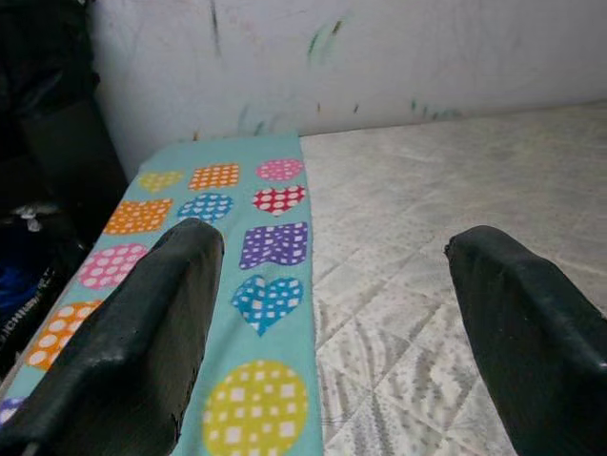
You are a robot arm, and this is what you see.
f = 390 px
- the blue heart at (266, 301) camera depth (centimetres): 64.7
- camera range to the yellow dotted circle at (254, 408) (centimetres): 49.2
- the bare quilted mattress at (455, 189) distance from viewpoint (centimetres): 89.7
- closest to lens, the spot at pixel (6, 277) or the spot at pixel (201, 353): spot at pixel (201, 353)
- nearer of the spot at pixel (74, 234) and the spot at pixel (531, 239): spot at pixel (531, 239)
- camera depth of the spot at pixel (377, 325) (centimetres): 58.9
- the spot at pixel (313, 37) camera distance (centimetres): 114.9
